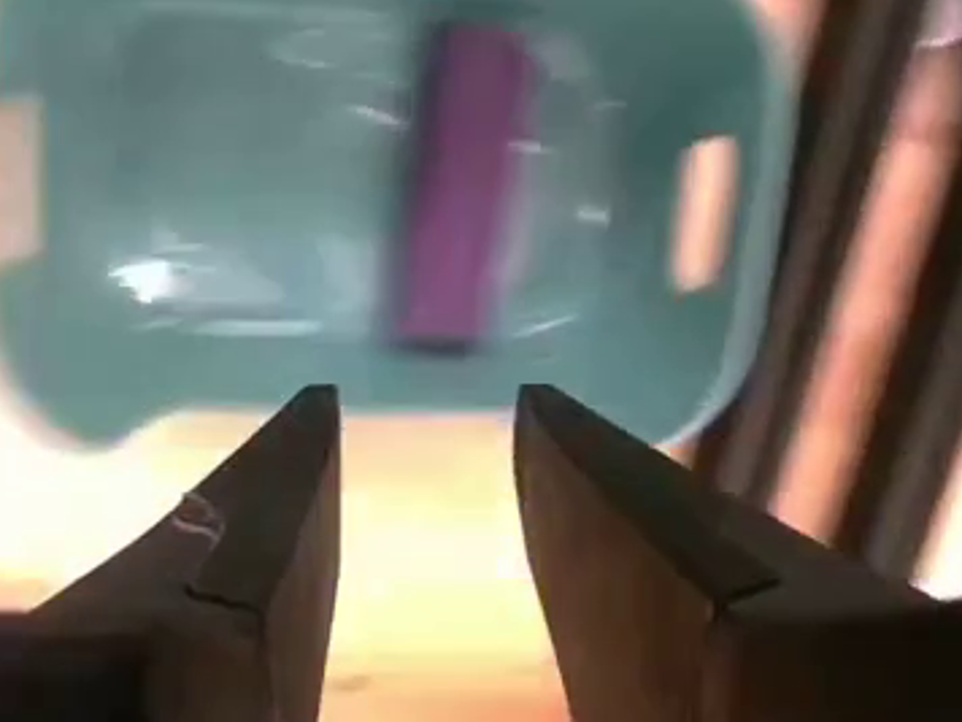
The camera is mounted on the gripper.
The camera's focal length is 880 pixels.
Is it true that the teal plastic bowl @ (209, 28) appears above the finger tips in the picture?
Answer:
Yes.
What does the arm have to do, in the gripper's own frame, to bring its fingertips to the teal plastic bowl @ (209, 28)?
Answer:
Left: 1.9 in; up: 1.5 in; forward: 4.7 in.
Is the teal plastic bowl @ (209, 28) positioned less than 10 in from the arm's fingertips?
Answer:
Yes.
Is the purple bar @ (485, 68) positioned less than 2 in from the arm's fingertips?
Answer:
No.
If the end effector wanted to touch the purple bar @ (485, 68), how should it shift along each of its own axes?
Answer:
Right: 0.7 in; up: 1.2 in; forward: 4.6 in.
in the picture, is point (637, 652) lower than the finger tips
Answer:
Yes.
